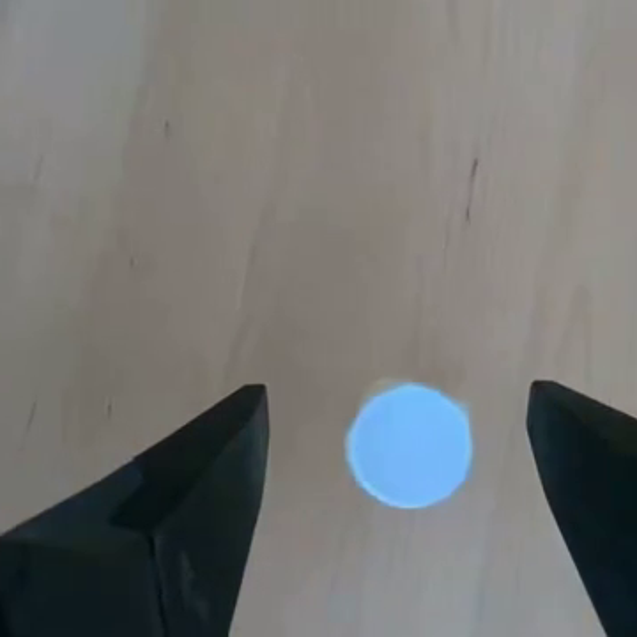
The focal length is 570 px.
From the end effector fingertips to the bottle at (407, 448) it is 1.5 cm.
